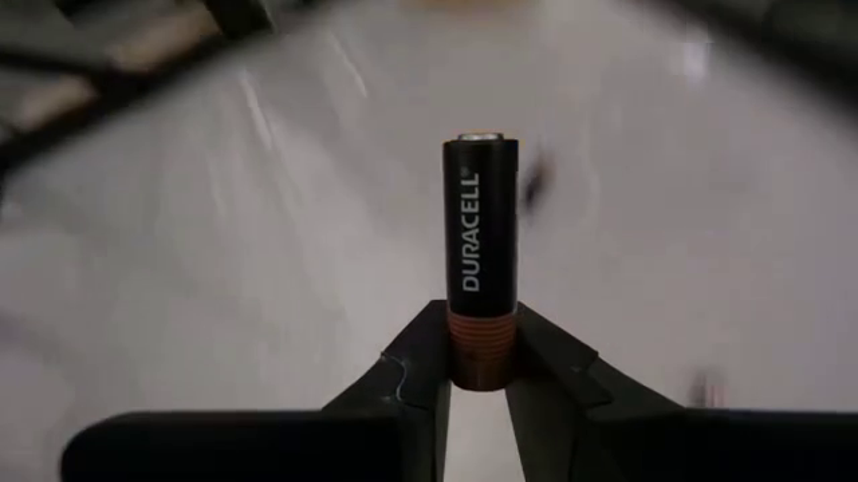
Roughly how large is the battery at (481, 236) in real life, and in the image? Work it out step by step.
Physical span ≈ 4.7 cm
Edge pixels: (481, 134), (481, 390)
Apparent span = 390 - 134 = 256 px
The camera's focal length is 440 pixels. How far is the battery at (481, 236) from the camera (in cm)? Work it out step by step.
Distance = focal length * physical span / apparent span = 440 * 4.7 / 256 = 8.1 cm
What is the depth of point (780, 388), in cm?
23.4
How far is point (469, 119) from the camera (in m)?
0.396
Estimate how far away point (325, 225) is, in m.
0.379
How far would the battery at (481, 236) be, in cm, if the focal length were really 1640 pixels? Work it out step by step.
Distance = focal length * physical span / apparent span = 1640 * 4.7 / 256 = 30.1 cm
